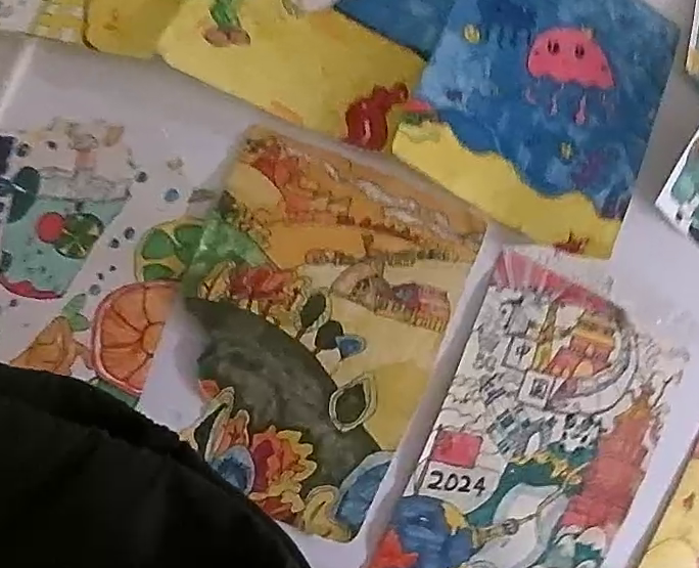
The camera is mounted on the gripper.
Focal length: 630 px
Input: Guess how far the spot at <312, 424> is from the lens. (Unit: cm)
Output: roughly 59.8 centimetres
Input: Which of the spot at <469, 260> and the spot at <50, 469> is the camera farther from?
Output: the spot at <469, 260>
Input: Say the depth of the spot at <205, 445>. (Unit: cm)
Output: roughly 59.1 centimetres
